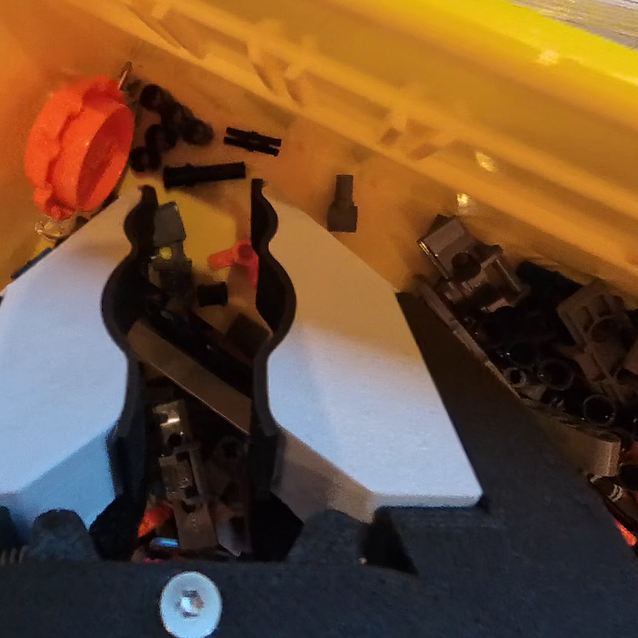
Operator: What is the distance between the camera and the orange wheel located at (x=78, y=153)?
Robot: 11.4cm
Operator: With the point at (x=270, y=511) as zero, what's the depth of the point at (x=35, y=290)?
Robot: -6.3cm
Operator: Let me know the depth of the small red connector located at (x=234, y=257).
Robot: 14.9cm
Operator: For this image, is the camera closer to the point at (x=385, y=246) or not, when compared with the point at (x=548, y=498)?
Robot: no
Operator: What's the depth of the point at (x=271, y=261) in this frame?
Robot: 10.3cm
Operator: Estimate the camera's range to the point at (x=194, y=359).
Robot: 15.0cm
